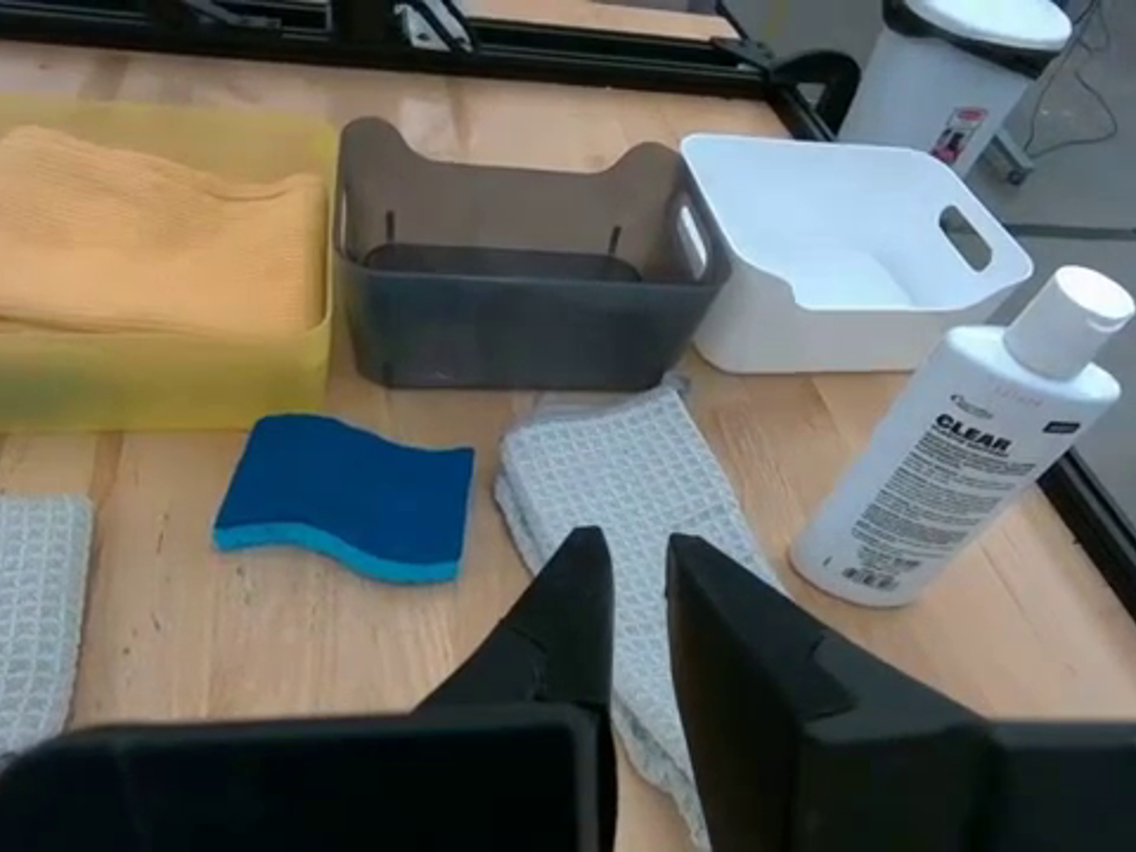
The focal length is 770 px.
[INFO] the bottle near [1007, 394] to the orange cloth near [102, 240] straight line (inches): 15.9
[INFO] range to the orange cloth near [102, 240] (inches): 14.5
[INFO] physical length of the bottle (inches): 6.9
